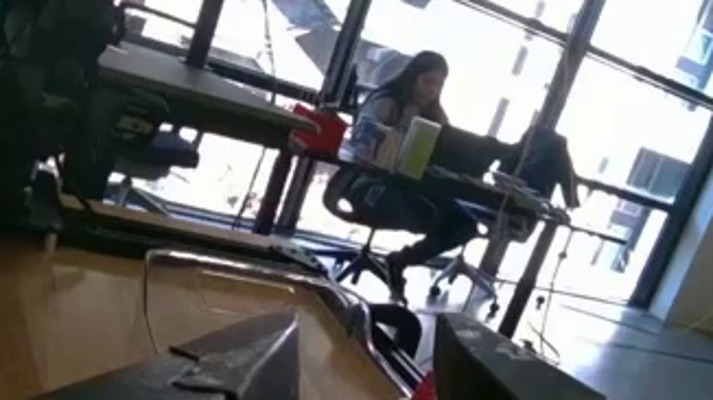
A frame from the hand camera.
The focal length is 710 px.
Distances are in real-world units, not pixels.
Point (648, 302) and point (38, 57) sit about 5.0 m from each other.
Point (106, 283) sits 0.7 m from the camera.
The depth at point (38, 57) is 0.5 m.
The image puts point (512, 320) at a depth of 3.6 m.
From the viewpoint of this photo, point (49, 289) is 0.6 m away.
